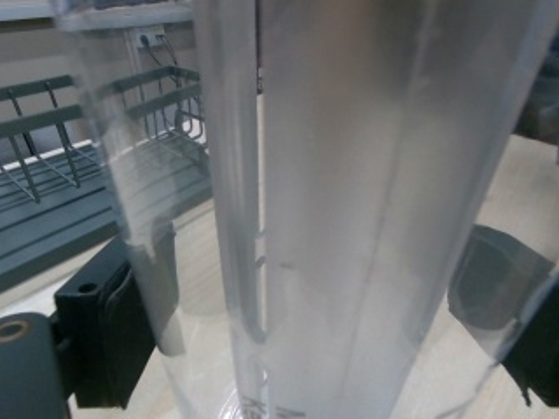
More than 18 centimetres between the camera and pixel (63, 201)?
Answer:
yes
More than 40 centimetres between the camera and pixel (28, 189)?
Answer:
no
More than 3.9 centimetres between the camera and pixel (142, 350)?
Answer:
yes
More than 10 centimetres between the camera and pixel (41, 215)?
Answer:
yes
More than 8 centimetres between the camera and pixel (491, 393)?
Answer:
yes
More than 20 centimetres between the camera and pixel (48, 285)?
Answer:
yes
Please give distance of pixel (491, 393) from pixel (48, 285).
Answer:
about 26.8 centimetres
